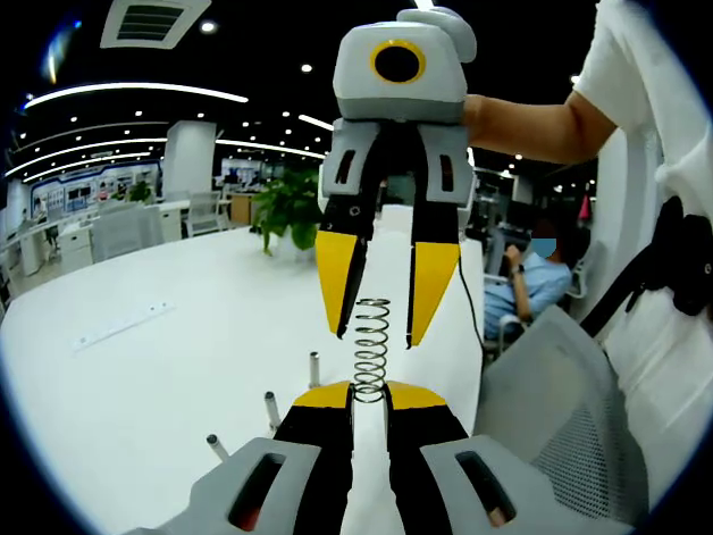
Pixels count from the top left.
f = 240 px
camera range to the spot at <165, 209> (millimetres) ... 1973
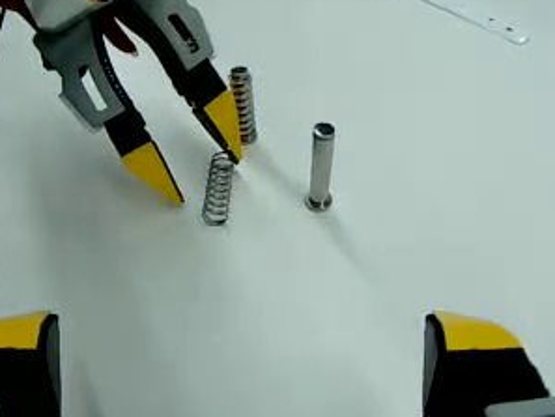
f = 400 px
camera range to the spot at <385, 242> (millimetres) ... 229
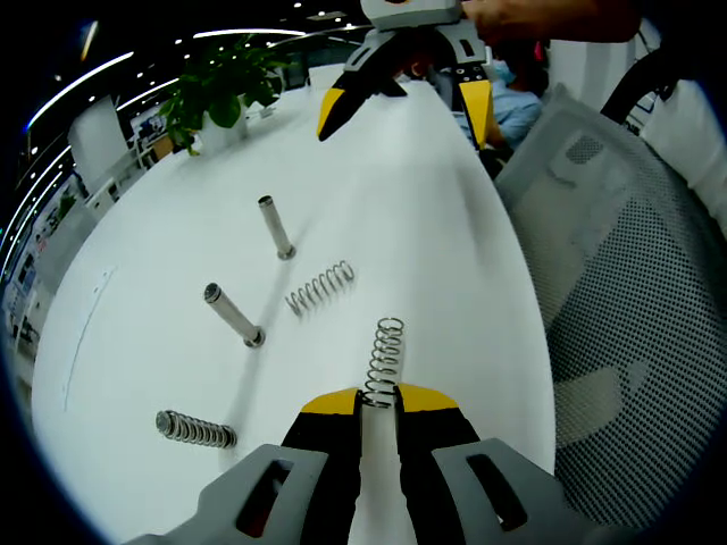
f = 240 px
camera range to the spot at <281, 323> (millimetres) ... 165
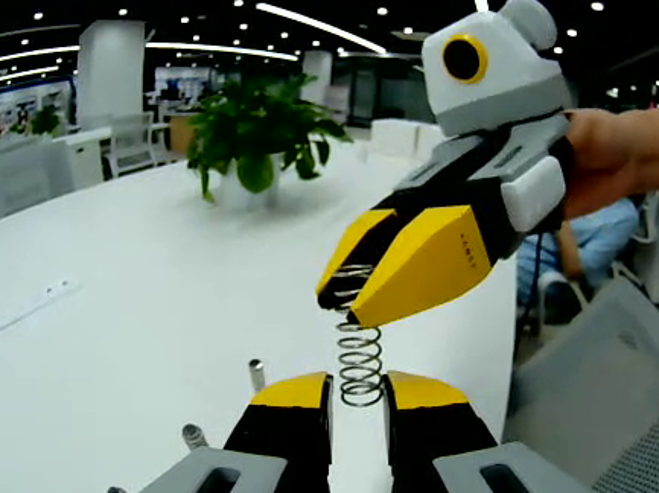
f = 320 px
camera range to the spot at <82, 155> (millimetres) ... 1955
